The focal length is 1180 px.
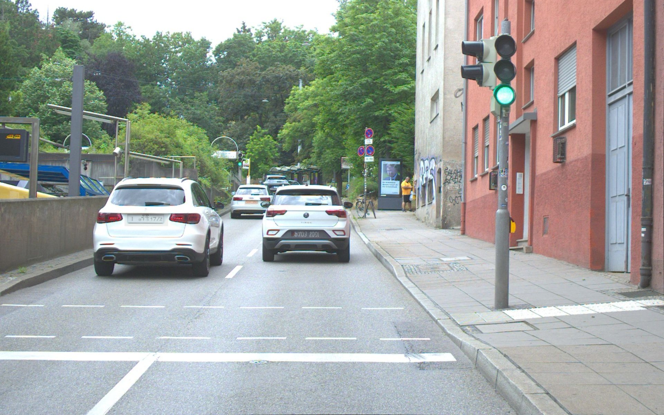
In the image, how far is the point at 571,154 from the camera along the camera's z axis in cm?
1973

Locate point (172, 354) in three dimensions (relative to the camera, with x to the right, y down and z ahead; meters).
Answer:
(-1.41, 1.35, 10.60)

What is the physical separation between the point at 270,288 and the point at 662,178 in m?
6.05

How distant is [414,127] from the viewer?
1981 inches

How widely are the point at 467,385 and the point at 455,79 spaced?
29.7 meters

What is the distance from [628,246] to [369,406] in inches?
390

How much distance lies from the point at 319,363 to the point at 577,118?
437 inches

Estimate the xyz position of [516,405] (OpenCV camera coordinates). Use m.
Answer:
(1.28, 1.38, 8.16)

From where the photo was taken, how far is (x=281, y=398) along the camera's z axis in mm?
8477

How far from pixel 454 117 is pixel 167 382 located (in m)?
29.7

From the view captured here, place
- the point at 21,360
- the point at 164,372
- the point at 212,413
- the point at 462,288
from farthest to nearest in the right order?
the point at 462,288
the point at 21,360
the point at 164,372
the point at 212,413

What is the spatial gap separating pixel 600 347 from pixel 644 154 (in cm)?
592

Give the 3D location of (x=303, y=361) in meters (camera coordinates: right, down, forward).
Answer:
(-0.22, 1.36, 10.24)

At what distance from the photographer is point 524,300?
47.8ft

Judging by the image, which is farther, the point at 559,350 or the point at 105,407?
the point at 559,350

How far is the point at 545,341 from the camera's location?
10.6 metres

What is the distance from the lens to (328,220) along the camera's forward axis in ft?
74.7

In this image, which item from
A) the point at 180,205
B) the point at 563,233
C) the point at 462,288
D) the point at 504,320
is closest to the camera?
the point at 504,320

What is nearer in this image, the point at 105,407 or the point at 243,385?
the point at 105,407

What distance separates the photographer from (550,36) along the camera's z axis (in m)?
22.2

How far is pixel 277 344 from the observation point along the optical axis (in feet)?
37.0

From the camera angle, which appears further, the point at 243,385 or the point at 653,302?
the point at 653,302

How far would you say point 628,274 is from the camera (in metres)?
16.6
